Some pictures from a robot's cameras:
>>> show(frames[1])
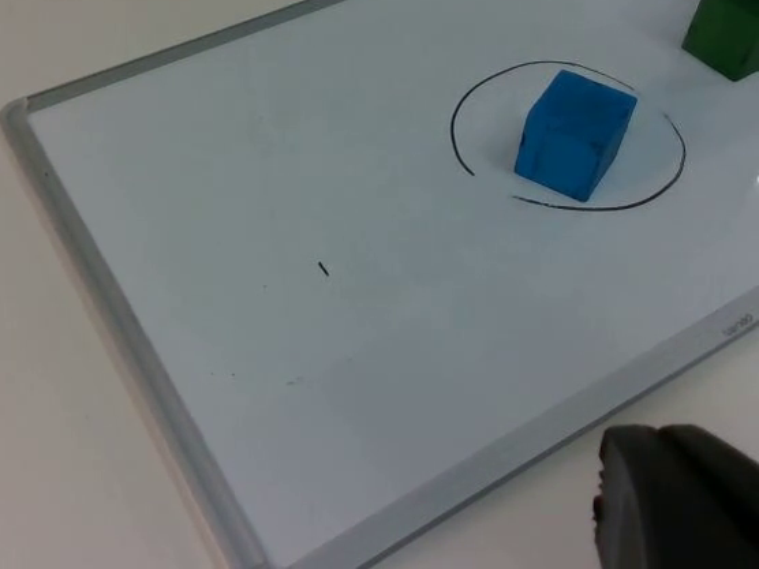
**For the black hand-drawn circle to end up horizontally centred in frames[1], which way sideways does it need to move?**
left

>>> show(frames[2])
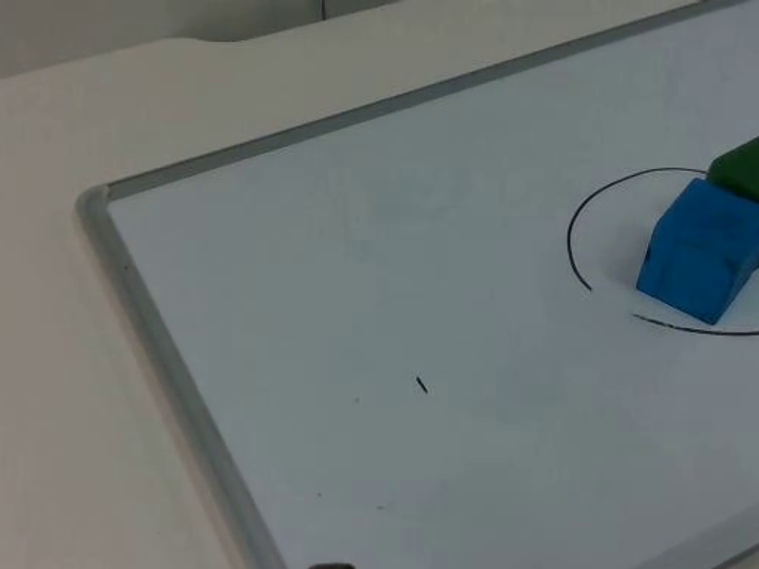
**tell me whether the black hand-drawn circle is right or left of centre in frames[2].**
right

